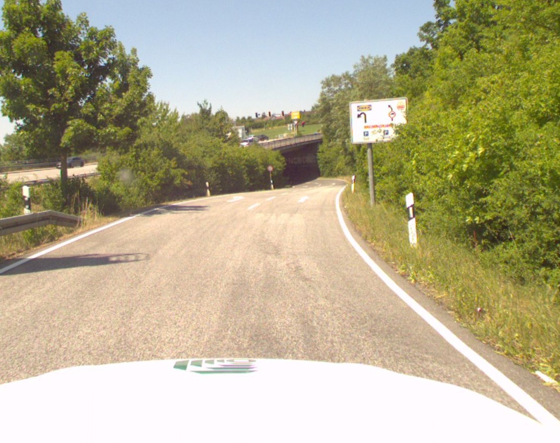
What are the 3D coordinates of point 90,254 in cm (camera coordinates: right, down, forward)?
(-328, 56, 847)

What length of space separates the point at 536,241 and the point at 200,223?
8.24 meters

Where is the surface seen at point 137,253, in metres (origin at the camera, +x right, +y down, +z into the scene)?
(-2.52, 0.55, 8.71)

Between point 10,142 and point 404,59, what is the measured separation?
190 feet

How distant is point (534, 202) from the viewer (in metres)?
7.43

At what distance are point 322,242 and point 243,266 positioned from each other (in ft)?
9.87

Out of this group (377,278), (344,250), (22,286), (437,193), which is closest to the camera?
(22,286)

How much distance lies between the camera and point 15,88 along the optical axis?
13799mm

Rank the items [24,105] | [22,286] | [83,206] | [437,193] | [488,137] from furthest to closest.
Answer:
1. [83,206]
2. [24,105]
3. [437,193]
4. [488,137]
5. [22,286]

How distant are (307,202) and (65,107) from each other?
38.5 ft

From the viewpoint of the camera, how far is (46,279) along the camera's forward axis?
263 inches

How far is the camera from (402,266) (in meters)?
7.88

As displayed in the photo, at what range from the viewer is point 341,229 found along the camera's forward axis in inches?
508

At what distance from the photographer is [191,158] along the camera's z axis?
1177 inches

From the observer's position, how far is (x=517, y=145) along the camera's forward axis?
800cm

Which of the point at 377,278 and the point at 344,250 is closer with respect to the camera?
the point at 377,278

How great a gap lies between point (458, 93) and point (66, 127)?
456 inches

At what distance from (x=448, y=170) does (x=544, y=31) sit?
412 cm

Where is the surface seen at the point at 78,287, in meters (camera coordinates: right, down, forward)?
(-2.57, 0.83, 6.25)

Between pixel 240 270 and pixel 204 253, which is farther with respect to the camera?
pixel 204 253

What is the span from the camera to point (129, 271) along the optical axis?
724 cm

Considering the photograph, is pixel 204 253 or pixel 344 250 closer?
pixel 204 253

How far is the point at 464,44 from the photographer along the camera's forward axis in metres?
24.0
